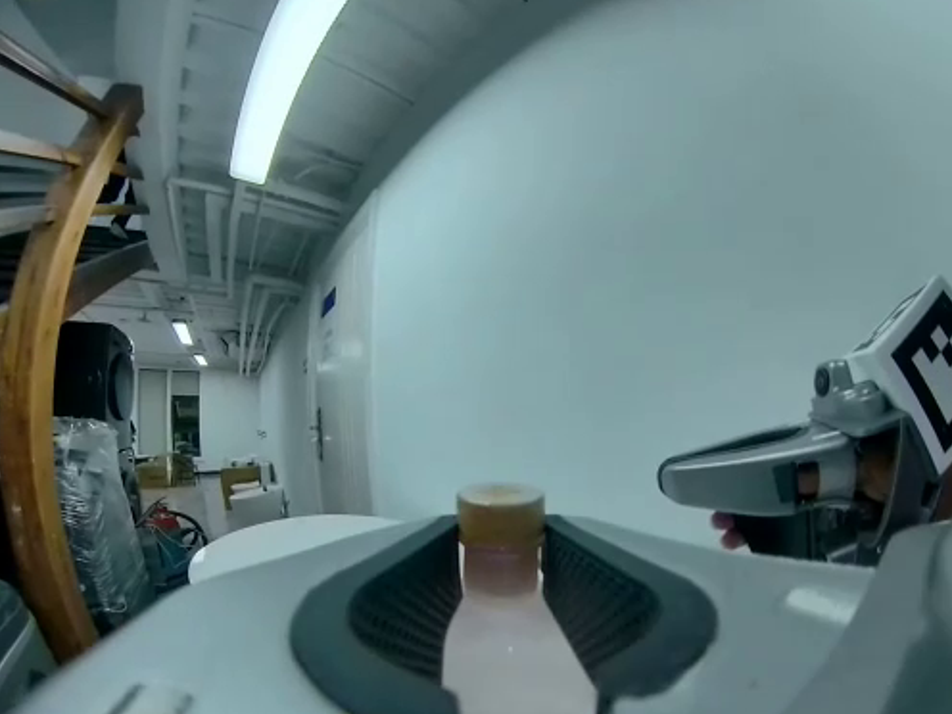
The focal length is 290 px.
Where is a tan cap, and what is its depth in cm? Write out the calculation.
Location: (498, 515)
Edge pixels: (459, 517), (544, 517)
Size in the image = 544 - 459 = 85 px
Real size ≈ 2.8 cm
Distance from the camera = focal length * real size / size in the image = 290 * 2.8 / 85 = 9.6 cm
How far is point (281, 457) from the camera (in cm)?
276.8
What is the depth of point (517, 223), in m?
0.60
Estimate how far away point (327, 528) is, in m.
0.68
